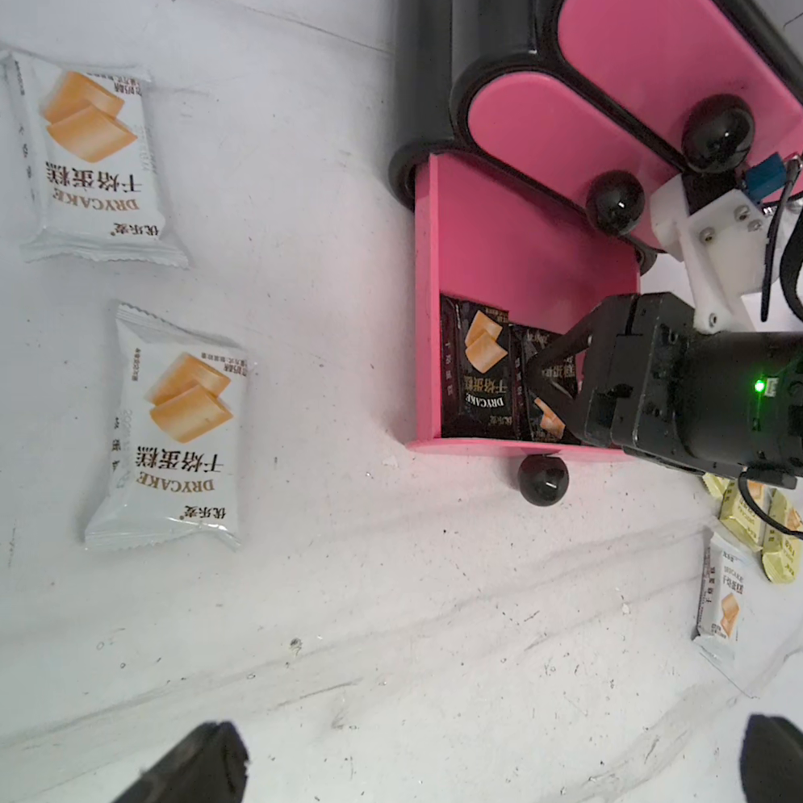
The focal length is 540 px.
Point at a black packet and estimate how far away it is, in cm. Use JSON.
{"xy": [479, 353], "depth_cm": 30.1}
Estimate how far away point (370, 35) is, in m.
0.32
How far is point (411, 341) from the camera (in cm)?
30.5
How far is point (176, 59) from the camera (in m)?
0.25
